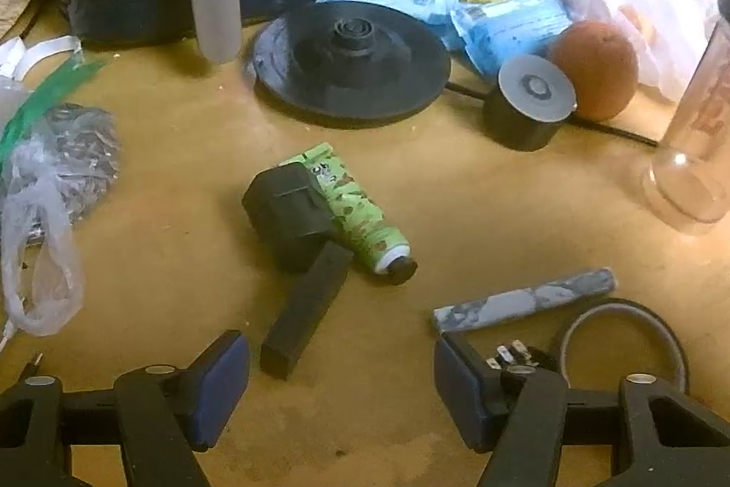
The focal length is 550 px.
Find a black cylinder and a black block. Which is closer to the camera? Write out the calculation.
Black cylinder: at (530, 95), depth ≈ 31.8 cm
Black block: at (308, 308), depth ≈ 23.5 cm
Comparison: 23.5 < 31.8
Closer: black block
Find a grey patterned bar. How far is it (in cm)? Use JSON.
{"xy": [523, 302], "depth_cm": 26.2}
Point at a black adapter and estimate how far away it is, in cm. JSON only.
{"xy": [285, 206], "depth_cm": 25.8}
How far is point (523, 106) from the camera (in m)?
0.314
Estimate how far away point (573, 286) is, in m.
0.269
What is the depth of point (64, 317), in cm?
23.9
